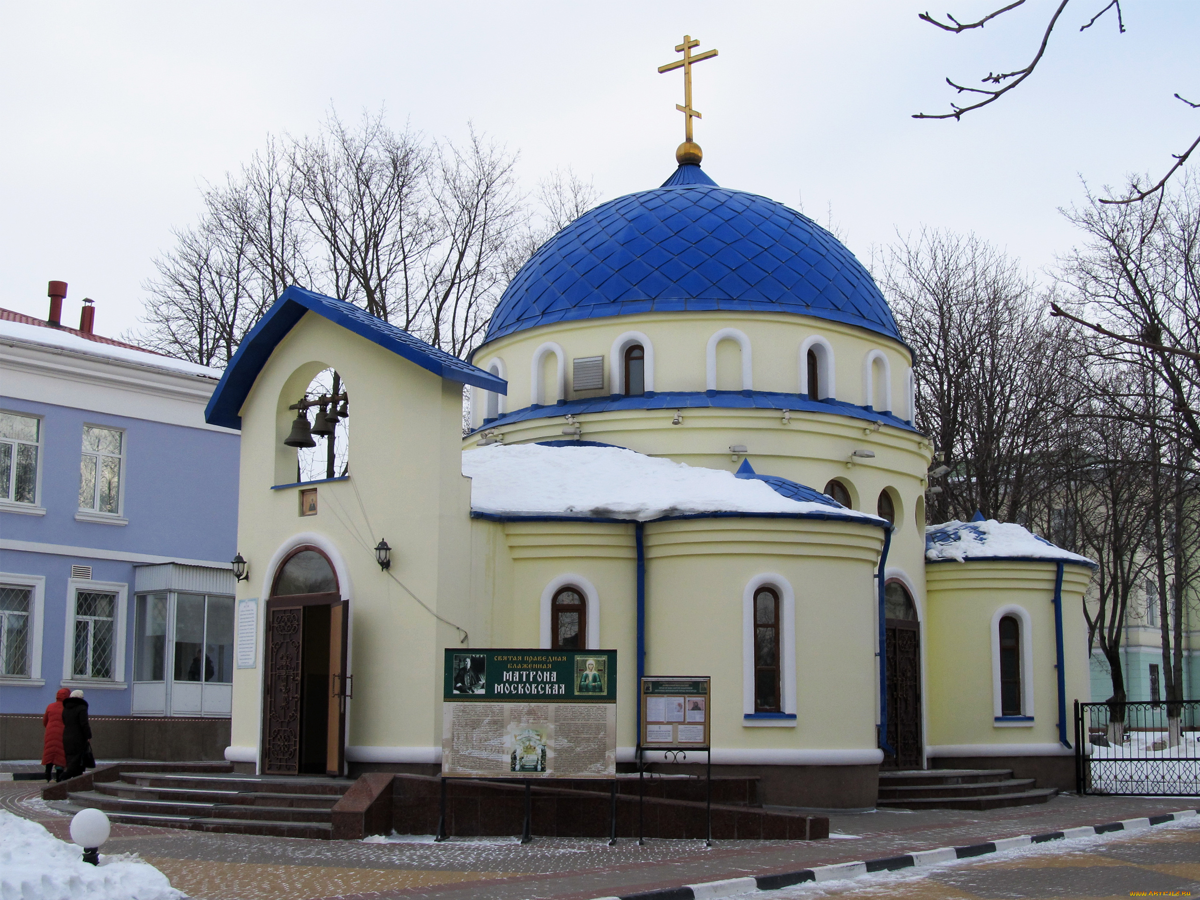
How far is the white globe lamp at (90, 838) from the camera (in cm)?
765.2
